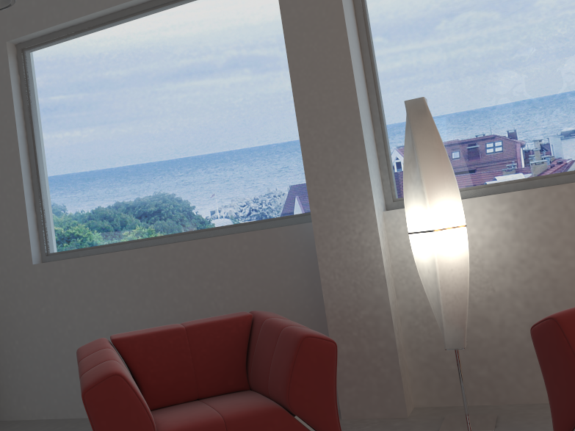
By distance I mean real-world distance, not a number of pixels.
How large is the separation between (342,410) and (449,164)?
63.3 inches

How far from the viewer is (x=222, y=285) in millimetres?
4461

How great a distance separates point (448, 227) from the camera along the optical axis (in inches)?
138

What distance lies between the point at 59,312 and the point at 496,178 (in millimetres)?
3319

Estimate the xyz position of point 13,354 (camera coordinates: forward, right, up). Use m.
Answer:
(5.14, -2.18, -1.10)

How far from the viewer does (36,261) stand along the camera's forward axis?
509cm

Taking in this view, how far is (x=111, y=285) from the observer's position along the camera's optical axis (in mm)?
4787

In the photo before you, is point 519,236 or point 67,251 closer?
point 519,236

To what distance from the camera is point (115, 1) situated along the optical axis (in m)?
4.72

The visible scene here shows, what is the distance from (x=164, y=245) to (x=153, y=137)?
82cm

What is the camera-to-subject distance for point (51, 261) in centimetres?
511

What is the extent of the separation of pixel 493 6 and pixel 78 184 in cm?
324

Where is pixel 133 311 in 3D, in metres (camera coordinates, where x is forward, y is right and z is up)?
(4.72, -1.12, -0.70)

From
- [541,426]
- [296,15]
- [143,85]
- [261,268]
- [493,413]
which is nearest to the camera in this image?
[541,426]

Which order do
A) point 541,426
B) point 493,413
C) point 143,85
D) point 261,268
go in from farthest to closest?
point 143,85 → point 261,268 → point 493,413 → point 541,426

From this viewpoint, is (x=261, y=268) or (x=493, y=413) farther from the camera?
(x=261, y=268)

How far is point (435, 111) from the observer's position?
406 cm

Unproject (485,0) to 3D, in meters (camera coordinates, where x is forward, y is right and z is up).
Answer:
(3.94, 1.19, 1.30)

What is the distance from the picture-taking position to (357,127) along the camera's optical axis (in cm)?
390

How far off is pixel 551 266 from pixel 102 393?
2.52m

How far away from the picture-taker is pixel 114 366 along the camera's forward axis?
2.83 metres

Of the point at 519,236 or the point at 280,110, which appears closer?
the point at 519,236

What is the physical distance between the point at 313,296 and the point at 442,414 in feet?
3.39
